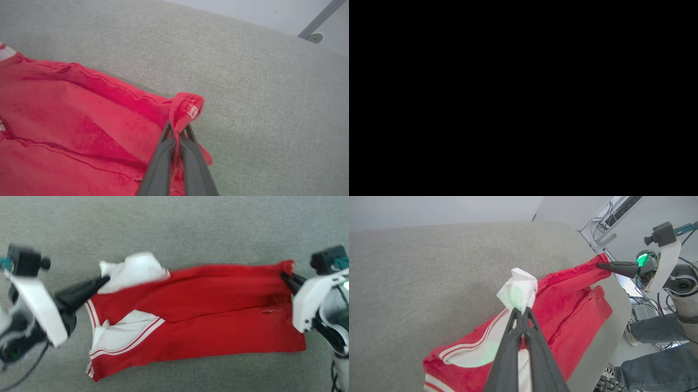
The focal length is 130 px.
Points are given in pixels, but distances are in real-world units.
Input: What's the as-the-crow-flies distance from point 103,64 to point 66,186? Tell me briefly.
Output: Straight line: 168 mm.
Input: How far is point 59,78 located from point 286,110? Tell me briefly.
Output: It comes to 338 mm.
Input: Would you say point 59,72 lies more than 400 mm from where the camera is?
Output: no
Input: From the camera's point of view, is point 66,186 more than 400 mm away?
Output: no
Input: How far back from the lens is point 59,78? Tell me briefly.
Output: About 195 mm from the camera.
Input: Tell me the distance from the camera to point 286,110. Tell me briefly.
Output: Somewhere near 201 mm.
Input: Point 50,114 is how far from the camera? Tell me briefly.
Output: About 182 mm from the camera.
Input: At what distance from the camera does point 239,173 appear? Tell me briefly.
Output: Roughly 170 mm.
